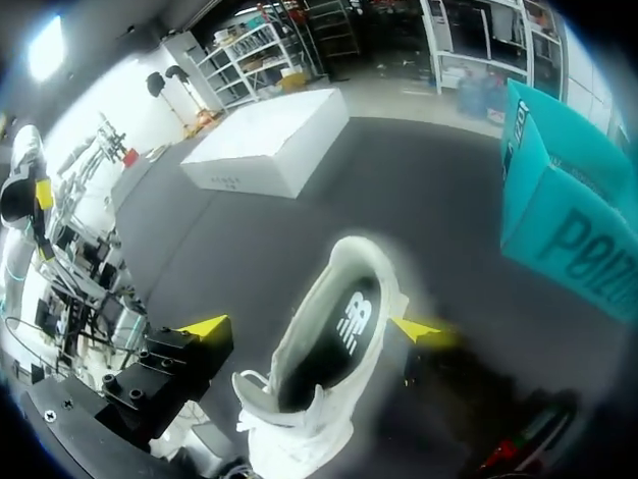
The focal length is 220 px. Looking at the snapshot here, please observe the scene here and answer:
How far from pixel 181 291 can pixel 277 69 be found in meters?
3.83

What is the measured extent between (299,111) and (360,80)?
330.4cm

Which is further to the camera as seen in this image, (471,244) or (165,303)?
(165,303)

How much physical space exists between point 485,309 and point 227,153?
0.50 metres

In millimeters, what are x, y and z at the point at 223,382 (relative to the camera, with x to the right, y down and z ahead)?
(-138, 210, 242)

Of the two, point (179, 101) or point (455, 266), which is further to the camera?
point (179, 101)

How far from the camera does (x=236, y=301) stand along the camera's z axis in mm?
311

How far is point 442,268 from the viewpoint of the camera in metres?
0.24

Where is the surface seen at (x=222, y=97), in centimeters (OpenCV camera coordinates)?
(-216.1, -326.5, 377.0)

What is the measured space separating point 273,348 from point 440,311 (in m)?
0.21

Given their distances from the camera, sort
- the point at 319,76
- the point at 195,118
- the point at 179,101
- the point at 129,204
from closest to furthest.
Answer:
the point at 129,204
the point at 319,76
the point at 179,101
the point at 195,118

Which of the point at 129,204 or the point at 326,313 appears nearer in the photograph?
the point at 326,313

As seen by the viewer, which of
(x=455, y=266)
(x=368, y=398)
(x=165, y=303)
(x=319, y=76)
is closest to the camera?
(x=368, y=398)

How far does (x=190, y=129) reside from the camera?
359.5cm

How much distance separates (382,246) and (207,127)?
4.97 meters

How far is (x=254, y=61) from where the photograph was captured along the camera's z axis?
8.678ft

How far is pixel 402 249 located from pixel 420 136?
27.2 cm

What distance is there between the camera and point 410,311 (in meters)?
0.23

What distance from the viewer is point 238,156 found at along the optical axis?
13.79 inches

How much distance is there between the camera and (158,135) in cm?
304.6

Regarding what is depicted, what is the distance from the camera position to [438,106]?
1.75 metres

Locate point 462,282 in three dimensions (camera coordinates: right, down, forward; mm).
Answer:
(177, 53, 220)

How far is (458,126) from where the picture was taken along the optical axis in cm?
149.9
